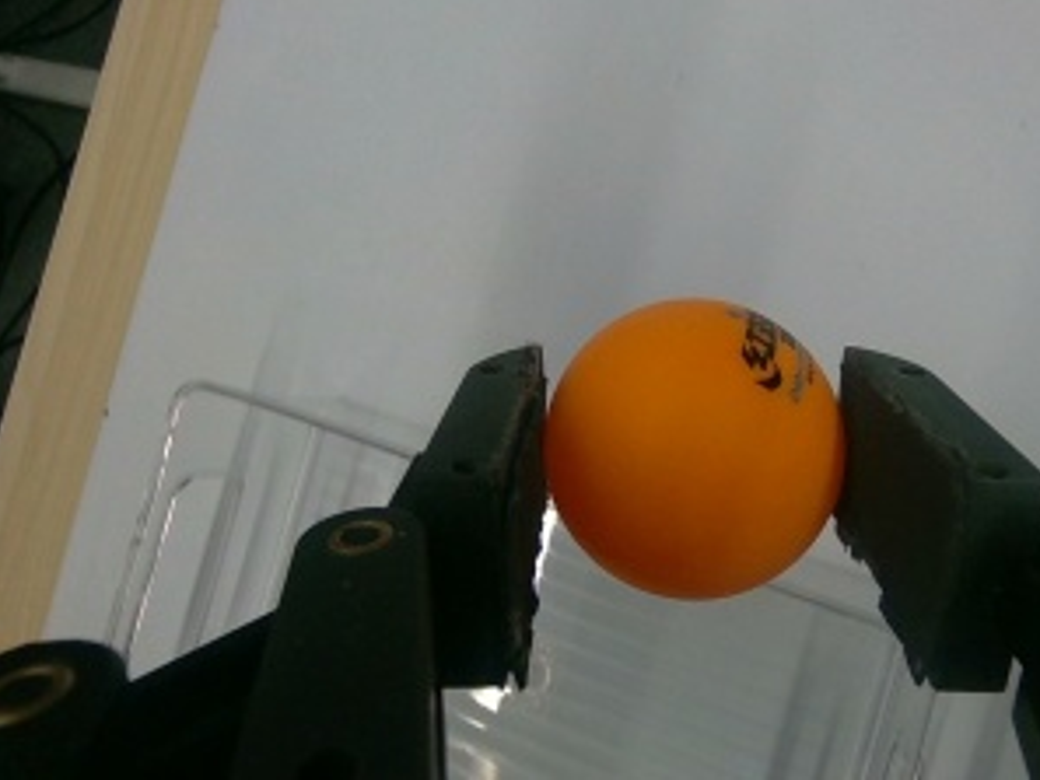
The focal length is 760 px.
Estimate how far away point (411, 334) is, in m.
0.34
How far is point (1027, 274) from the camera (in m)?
0.26
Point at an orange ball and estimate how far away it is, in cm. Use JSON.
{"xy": [695, 424], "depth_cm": 7.9}
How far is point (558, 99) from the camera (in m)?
0.32
